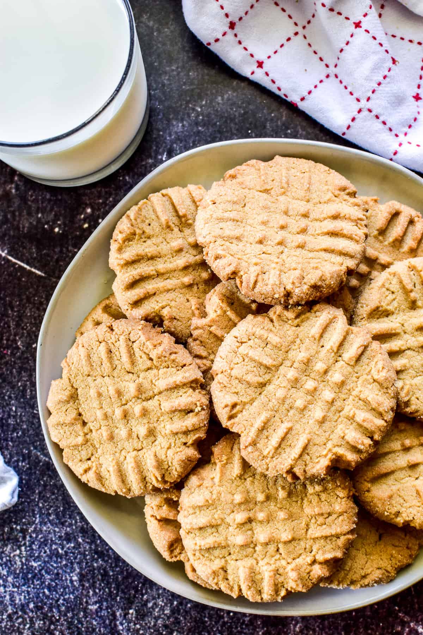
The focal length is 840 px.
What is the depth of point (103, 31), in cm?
35.3
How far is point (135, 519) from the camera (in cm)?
36.4
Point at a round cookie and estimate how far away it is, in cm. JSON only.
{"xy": [304, 390], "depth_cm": 32.6}
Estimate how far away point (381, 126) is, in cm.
37.6
